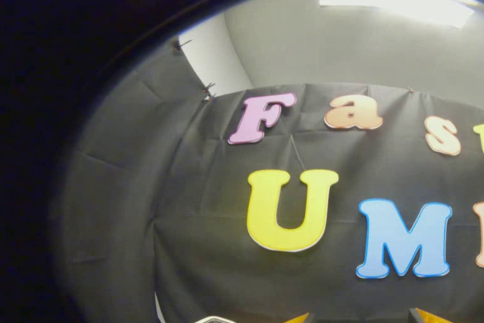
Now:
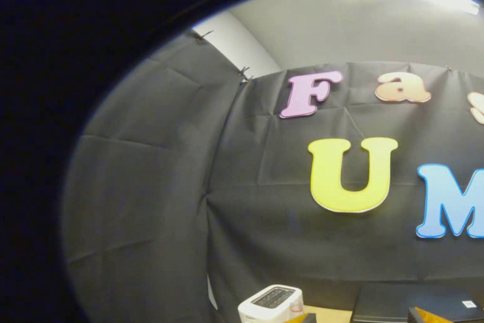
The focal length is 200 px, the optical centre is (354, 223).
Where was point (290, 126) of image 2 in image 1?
[235, 153]
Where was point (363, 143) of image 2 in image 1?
[302, 175]
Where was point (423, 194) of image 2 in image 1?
[364, 232]
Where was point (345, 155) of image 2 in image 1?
[283, 189]
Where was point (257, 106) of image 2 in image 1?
[210, 129]
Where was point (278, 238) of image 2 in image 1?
[217, 271]
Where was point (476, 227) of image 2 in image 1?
[423, 266]
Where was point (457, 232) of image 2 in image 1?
[402, 272]
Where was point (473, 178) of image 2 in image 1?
[421, 214]
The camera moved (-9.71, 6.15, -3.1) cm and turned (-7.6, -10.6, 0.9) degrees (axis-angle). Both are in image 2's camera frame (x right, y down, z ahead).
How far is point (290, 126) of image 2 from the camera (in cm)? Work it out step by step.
In image 1: (235, 153)
Lens distortion: too large to triangulate
Depth: about 76.4 cm
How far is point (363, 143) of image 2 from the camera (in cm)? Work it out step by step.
In image 1: (302, 175)
Lens distortion: too large to triangulate
Depth: about 72.4 cm
